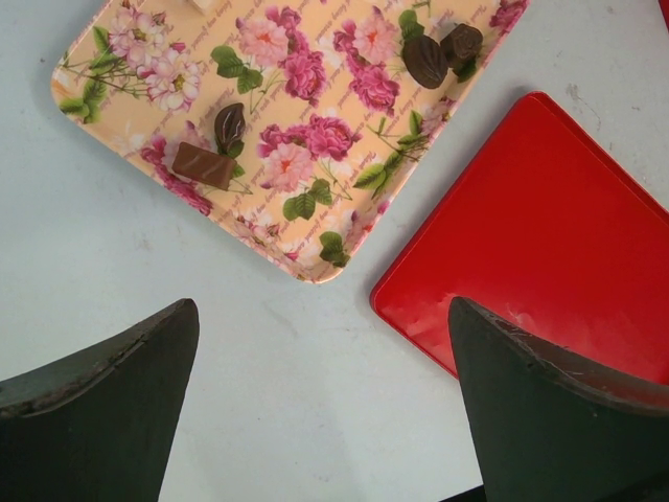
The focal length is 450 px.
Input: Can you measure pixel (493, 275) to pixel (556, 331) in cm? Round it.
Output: 7
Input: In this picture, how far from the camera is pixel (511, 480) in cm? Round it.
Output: 10
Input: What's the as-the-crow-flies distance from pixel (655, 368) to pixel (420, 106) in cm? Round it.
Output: 28
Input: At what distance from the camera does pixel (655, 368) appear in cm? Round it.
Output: 36
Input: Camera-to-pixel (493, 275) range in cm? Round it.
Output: 33
